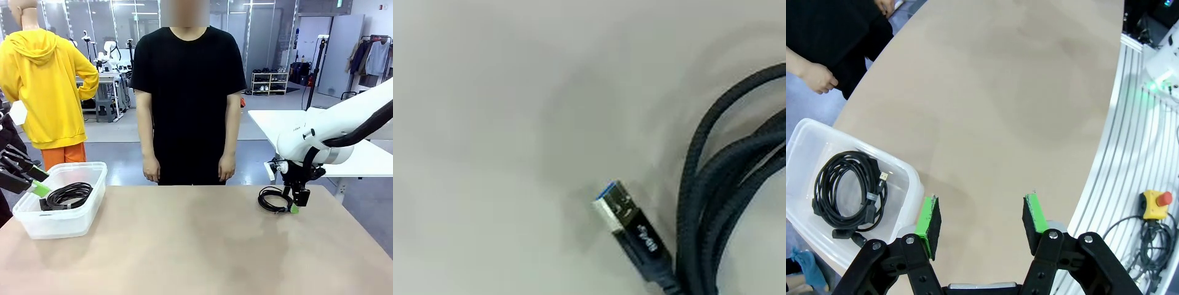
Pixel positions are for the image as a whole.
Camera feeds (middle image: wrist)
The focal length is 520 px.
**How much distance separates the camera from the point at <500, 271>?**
18.1 cm.

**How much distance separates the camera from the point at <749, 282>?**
18.1 cm.

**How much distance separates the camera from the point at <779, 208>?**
17.6 cm.

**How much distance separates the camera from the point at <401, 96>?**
17.2 cm.

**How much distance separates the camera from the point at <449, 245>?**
18.0 cm.

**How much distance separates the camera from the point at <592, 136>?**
17.3 cm.

